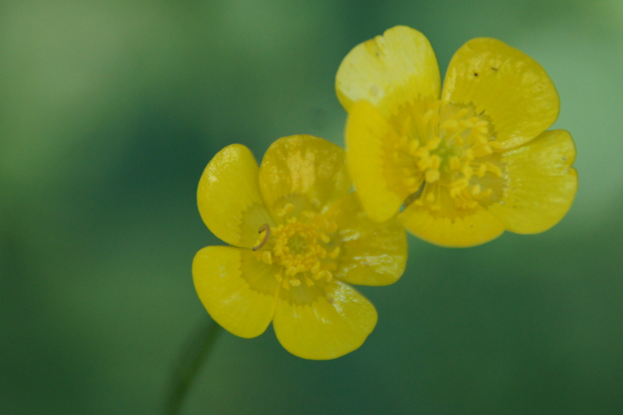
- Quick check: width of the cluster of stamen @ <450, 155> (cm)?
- 1.0 cm.
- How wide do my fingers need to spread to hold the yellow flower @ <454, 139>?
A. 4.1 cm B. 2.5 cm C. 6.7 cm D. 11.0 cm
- B
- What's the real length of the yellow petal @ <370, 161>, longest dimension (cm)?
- 1.0 cm.
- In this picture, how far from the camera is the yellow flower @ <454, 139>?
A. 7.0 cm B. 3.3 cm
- A
